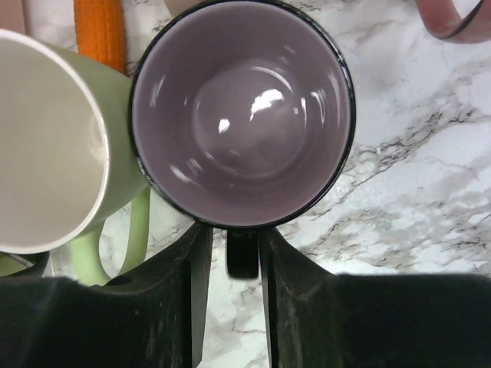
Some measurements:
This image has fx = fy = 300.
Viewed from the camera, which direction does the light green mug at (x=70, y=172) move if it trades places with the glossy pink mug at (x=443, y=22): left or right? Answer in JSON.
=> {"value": "right"}
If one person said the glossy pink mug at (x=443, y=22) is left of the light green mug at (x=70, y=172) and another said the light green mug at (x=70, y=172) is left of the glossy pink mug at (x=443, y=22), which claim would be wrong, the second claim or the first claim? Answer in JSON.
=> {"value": "the first claim"}
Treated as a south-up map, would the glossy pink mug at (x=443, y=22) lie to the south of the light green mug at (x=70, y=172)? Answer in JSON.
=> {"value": "yes"}
